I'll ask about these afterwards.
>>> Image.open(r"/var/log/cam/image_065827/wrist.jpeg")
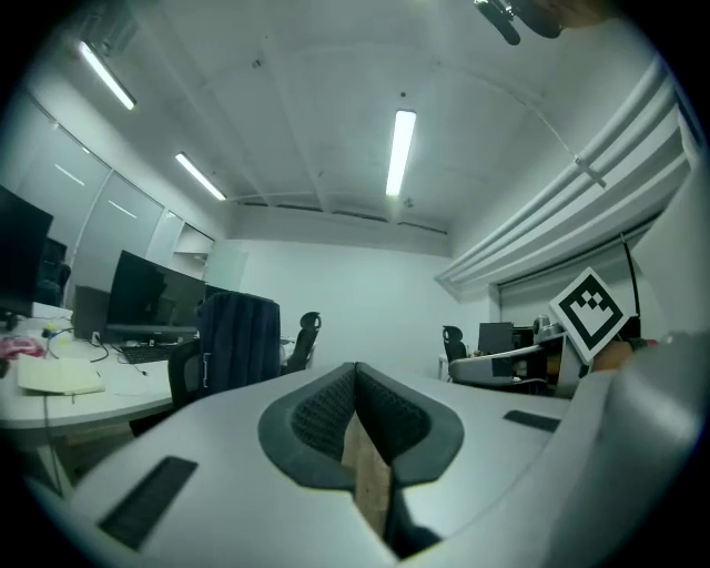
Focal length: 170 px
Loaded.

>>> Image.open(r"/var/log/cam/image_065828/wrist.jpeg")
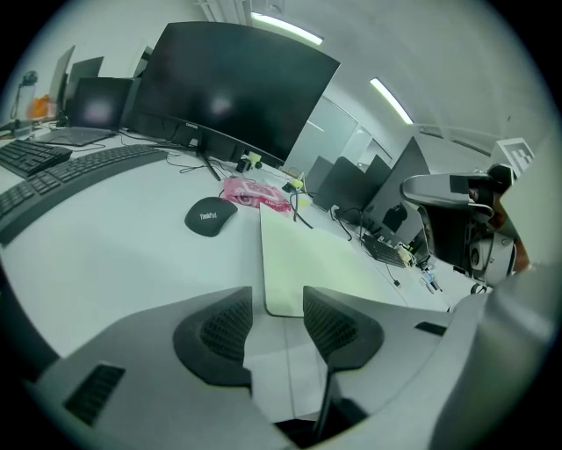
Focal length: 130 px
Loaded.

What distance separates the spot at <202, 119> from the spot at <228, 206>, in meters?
0.33
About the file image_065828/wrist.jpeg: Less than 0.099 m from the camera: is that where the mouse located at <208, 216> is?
no
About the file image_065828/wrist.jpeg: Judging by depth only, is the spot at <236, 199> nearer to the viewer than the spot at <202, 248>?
no
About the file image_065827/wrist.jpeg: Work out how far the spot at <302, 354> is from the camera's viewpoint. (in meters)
1.49
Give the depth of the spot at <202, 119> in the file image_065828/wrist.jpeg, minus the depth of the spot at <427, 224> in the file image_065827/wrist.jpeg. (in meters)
-3.44
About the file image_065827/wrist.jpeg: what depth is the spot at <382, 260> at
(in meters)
3.55
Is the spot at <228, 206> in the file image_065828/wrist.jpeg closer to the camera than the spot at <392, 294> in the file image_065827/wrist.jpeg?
yes
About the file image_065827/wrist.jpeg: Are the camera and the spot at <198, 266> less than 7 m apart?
yes
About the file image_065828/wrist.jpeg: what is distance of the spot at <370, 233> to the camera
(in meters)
0.65
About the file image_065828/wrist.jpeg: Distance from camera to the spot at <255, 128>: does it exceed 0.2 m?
yes
